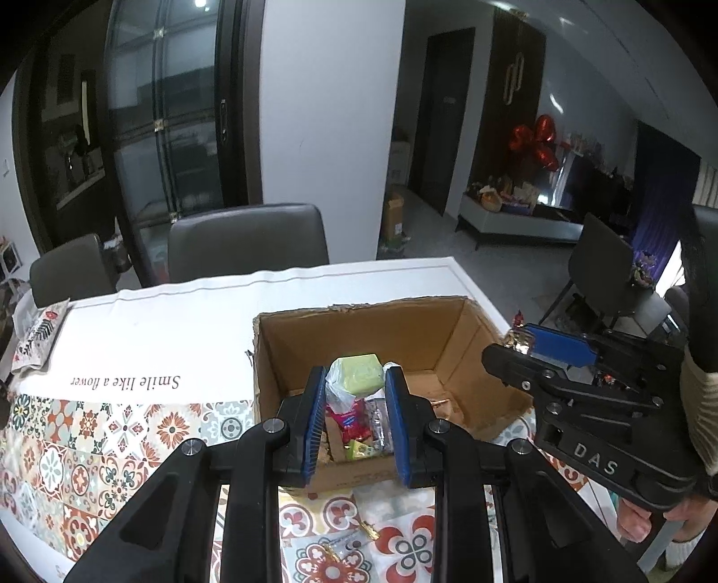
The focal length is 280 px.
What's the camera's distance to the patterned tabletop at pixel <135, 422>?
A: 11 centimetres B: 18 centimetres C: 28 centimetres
C: 28 centimetres
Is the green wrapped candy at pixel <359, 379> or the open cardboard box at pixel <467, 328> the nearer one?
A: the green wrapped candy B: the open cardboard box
A: the green wrapped candy
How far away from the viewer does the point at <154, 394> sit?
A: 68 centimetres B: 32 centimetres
B: 32 centimetres
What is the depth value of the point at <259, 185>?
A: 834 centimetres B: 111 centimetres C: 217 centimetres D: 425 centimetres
B: 111 centimetres
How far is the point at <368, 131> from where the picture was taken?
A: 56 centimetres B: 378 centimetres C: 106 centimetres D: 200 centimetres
C: 106 centimetres
